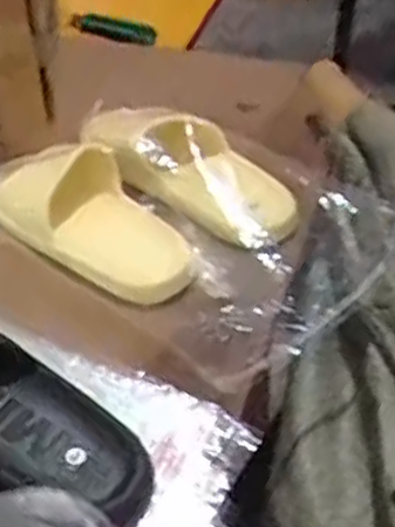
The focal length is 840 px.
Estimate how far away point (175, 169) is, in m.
0.76
